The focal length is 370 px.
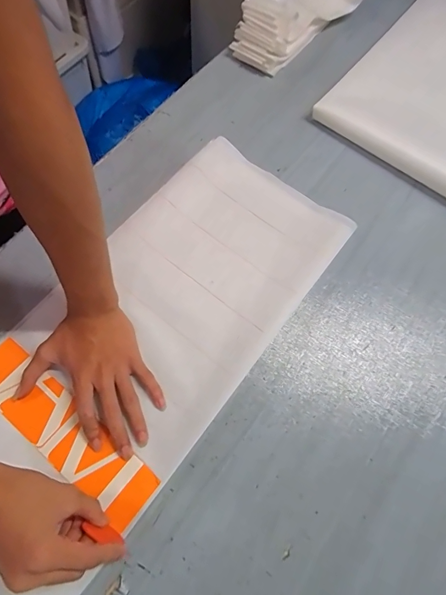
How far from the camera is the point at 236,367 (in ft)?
1.42

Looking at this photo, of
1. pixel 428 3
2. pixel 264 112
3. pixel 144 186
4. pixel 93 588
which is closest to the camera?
pixel 93 588

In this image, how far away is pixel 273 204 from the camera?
517mm

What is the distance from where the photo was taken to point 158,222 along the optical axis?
1.632 ft

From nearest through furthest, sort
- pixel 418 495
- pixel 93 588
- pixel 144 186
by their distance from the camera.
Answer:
pixel 93 588, pixel 418 495, pixel 144 186

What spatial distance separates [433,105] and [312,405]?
2.564ft

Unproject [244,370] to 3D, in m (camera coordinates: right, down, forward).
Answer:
(0.025, 0.086, 0.431)

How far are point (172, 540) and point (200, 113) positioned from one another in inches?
22.95

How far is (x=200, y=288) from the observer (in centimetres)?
47.4

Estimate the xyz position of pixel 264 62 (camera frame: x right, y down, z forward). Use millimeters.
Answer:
(68, -382, 599)

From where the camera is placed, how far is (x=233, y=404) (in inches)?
16.75

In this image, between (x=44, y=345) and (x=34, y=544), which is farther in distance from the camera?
(x=44, y=345)

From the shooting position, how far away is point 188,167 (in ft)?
1.72

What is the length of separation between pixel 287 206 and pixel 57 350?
1.145 ft

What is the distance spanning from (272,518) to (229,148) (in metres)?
0.48

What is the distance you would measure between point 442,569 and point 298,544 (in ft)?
0.49

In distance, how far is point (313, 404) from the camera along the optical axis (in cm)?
43.2

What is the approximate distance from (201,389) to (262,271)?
170 millimetres

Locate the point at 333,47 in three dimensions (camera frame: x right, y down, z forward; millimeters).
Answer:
(208, -469, 695)

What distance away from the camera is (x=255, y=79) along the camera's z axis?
618mm

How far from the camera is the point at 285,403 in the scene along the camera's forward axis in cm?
43.1

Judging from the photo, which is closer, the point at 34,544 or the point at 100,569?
the point at 34,544

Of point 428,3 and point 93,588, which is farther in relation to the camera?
point 428,3
